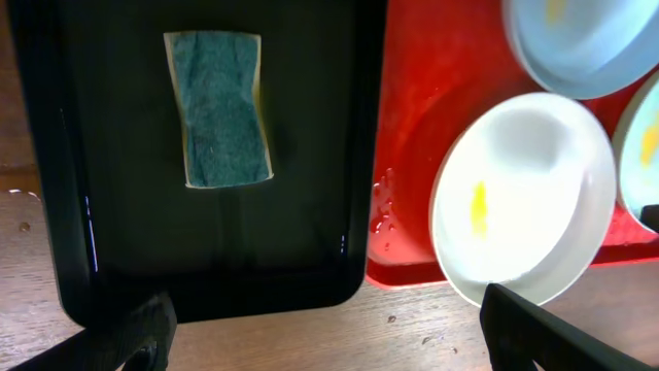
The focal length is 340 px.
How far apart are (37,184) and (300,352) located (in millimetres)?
234

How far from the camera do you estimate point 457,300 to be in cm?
32.7

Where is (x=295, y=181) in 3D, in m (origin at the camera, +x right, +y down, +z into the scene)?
(-0.026, -0.003, 0.248)

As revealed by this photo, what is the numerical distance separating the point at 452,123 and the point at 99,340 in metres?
0.264

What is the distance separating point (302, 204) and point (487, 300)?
0.174m

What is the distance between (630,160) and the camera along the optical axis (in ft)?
1.061

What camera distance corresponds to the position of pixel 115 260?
0.230 m

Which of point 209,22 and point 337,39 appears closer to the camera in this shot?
point 209,22

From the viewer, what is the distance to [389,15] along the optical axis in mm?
236

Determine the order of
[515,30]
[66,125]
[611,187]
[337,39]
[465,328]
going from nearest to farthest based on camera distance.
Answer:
1. [66,125]
2. [337,39]
3. [515,30]
4. [611,187]
5. [465,328]

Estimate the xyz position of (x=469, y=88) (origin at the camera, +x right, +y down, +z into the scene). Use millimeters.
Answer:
(111, -79, 267)

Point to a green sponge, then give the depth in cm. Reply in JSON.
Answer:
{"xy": [218, 107], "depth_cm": 20.0}

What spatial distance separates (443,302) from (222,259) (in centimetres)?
21.2

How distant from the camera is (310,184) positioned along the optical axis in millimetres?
251

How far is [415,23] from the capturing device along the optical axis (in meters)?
0.242

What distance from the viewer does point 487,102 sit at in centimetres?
27.4

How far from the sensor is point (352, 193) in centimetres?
25.2

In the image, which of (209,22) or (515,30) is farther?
(515,30)
